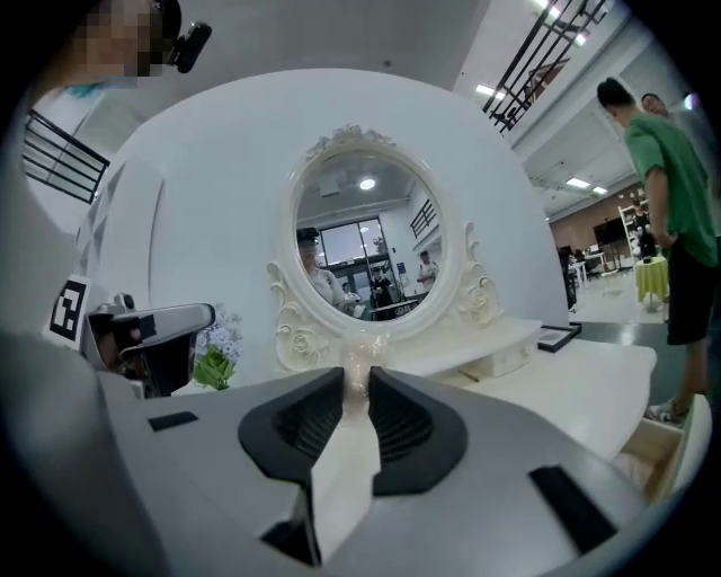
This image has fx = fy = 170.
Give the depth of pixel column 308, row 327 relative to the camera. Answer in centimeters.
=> Around 42.5 cm.
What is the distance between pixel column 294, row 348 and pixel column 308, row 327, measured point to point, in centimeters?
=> Close to 6.5 cm.
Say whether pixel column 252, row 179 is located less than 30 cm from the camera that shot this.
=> No
